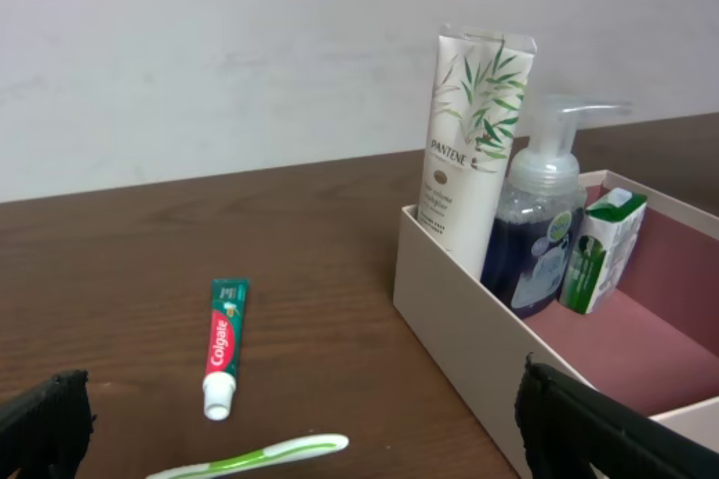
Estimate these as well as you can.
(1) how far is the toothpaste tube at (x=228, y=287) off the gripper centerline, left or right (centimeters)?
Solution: 5.8 centimeters to the left.
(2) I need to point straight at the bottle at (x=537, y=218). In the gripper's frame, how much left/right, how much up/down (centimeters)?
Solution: 16.2 centimeters to the right, 5.1 centimeters down.
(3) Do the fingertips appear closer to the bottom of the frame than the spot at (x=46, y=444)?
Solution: No.
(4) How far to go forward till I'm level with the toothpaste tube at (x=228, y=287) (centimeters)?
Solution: About 25.5 centimeters.
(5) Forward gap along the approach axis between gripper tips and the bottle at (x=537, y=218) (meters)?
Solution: About 0.202 meters.
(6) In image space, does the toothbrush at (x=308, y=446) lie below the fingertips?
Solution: Yes.
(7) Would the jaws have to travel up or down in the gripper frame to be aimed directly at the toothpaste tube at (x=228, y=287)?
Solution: Down.
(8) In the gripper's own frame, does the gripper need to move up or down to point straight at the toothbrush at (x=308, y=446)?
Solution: Down.
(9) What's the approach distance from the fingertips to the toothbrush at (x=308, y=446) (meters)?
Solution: About 0.107 meters.
